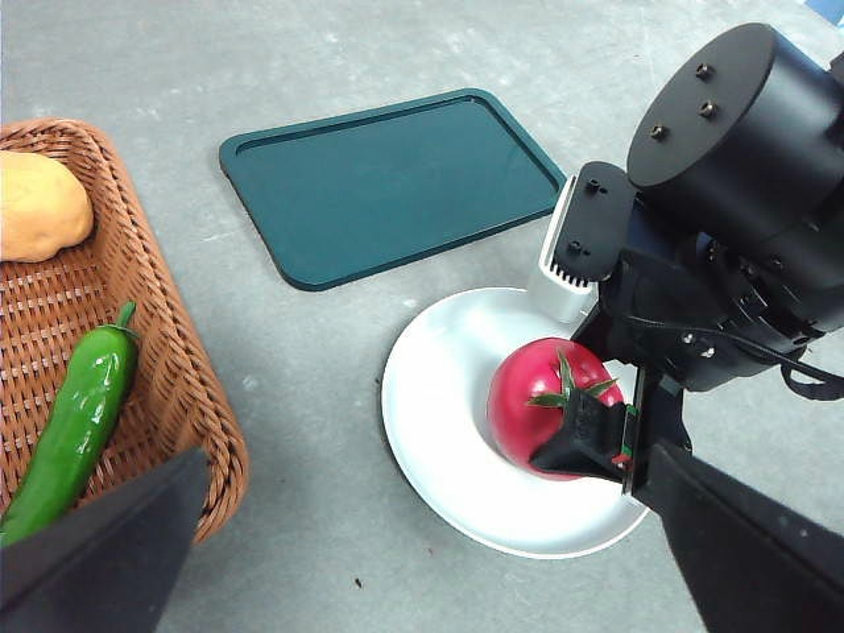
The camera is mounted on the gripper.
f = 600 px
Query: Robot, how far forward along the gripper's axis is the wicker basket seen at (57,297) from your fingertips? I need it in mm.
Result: ~247 mm.
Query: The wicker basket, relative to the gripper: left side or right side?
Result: Left.
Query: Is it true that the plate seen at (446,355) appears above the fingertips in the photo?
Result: Yes.
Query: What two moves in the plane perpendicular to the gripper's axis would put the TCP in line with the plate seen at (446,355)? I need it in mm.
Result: Right by 9 mm, down by 95 mm.
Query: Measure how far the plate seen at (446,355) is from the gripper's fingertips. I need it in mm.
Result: ~283 mm.
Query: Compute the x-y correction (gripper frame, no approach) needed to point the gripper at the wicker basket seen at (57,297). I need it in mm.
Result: Left by 232 mm, down by 47 mm.
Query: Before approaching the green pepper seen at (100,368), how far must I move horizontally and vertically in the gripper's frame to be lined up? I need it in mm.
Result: Left by 176 mm, down by 66 mm.
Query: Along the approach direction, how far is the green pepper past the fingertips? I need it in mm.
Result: ~183 mm.
